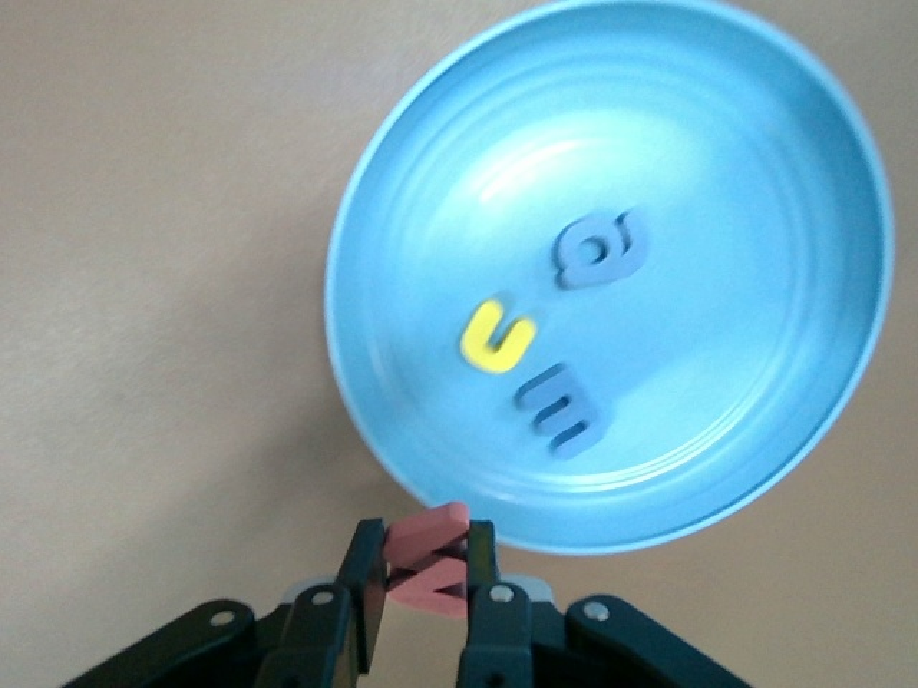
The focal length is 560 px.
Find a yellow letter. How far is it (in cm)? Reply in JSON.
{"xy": [491, 353], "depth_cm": 21.0}
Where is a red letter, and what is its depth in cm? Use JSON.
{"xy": [431, 545], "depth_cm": 14.9}
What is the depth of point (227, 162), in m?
0.195
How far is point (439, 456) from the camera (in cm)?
21.7
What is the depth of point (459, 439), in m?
0.221
